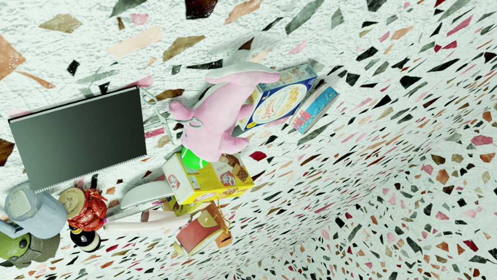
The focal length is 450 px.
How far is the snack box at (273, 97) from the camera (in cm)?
96.2
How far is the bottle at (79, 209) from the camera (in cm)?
97.6
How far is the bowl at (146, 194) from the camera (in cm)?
108.5
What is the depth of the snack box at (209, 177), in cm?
110.4
